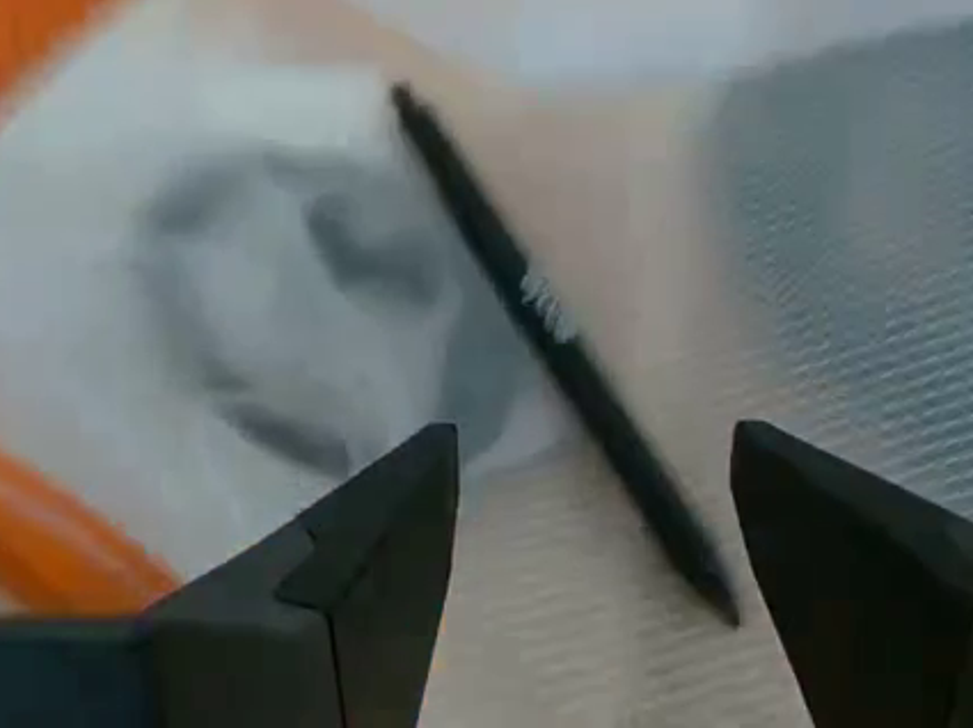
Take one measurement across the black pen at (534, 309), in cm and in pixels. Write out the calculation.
Physical size ≈ 15.9 cm
Endpoints: (391, 89), (738, 622)
Apparent size = √((738 - 391)² + (622 - 89)²) = 636 px
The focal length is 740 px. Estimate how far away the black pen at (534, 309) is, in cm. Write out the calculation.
Depth = focal length · physical size / apparent size = 740 · 15.9 / 636 = 18.5 cm
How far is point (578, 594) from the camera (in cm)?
14.5
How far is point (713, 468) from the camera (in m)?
0.163
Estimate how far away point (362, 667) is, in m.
0.063
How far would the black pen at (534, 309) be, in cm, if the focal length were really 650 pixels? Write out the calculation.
Depth = focal length · physical size / apparent size = 650 · 15.9 / 636 = 16.2 cm
